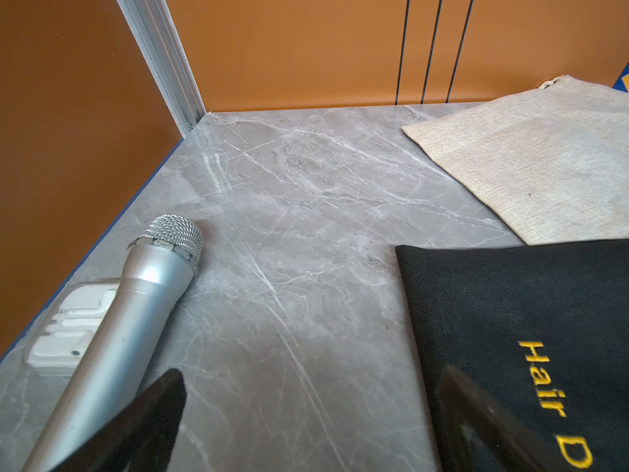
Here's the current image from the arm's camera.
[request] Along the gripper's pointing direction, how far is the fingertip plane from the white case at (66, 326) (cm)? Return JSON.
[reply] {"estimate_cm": 7.5}
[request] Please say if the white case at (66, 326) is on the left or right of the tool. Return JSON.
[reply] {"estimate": "left"}
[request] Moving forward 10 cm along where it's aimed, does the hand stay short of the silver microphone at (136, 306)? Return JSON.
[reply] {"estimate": false}
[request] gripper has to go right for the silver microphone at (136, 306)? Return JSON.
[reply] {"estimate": false}
